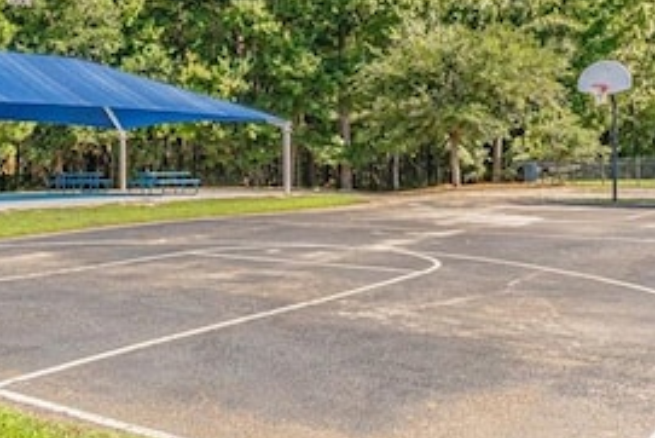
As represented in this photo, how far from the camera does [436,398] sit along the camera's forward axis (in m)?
4.94

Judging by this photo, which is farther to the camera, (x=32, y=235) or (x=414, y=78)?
(x=414, y=78)

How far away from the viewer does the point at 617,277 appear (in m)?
9.45

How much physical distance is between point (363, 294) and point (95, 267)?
3.58 metres

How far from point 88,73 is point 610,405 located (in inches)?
760

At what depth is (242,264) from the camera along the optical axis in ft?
34.2

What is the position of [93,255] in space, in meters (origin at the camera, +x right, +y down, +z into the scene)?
(-3.15, 0.48, 11.34)

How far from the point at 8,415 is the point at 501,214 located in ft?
49.3

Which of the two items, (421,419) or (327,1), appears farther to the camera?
(327,1)

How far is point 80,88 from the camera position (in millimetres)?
20271

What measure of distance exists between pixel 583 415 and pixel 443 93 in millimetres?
22638

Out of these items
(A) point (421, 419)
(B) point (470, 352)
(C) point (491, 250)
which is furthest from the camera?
(C) point (491, 250)

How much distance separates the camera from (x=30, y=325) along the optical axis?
22.3 ft

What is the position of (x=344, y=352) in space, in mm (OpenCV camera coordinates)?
(110, 918, 6018)

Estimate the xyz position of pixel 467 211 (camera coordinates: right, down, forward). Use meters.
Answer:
(3.13, -0.19, 19.34)

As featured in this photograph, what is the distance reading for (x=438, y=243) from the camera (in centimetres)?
1291

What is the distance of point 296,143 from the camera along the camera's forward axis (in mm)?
31268

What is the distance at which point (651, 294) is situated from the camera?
842cm

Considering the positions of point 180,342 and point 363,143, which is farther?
point 363,143

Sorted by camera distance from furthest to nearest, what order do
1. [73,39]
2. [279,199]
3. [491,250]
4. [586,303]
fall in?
[73,39]
[279,199]
[491,250]
[586,303]

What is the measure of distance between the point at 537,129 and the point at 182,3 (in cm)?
1359

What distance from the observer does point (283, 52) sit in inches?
1161

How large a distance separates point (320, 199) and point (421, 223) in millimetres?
7189
